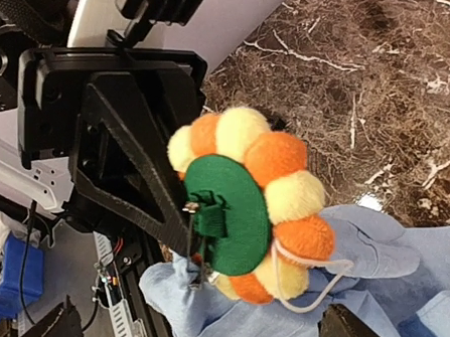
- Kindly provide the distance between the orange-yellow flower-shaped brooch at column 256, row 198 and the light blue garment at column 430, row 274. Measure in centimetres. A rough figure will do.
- The distance is about 29cm.
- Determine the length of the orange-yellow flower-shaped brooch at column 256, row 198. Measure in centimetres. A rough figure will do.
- 6cm, roughly.
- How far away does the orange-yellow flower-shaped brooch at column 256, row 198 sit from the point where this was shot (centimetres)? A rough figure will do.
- It's 10cm away.
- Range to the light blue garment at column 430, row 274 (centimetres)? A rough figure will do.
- It's roughly 27cm from the lens.
